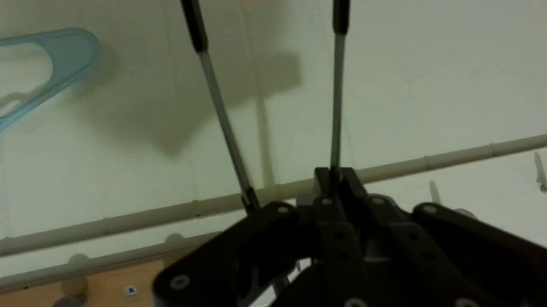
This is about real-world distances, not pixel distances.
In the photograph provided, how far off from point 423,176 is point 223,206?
0.666 ft

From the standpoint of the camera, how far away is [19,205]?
280mm

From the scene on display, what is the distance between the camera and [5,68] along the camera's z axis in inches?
11.40

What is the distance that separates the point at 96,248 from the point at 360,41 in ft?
1.094

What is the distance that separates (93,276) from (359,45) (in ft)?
1.117

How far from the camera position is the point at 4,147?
28.3cm

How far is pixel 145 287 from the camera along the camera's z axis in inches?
10.23

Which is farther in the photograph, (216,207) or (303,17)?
(303,17)

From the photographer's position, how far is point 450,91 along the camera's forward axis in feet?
1.160

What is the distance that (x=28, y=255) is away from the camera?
0.265 metres

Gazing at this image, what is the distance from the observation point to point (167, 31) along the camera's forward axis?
0.318m

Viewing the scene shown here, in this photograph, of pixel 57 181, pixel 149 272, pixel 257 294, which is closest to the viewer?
pixel 257 294

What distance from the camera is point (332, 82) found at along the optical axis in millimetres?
337

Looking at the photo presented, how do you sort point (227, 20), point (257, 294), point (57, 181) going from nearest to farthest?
point (257, 294) → point (57, 181) → point (227, 20)

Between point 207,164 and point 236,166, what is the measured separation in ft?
0.096

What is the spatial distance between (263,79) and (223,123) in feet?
0.206

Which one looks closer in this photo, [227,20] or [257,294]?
[257,294]

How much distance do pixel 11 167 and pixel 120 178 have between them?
9.3 centimetres

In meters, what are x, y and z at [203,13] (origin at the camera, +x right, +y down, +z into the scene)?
(-0.075, -0.147, 0.326)

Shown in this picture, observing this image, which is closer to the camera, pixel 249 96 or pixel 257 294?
pixel 257 294

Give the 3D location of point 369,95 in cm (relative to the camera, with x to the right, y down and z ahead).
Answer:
(10.3, -6.4, 34.1)

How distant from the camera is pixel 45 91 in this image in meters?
0.291

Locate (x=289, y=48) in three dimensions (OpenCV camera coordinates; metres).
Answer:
(0.015, -0.114, 0.335)
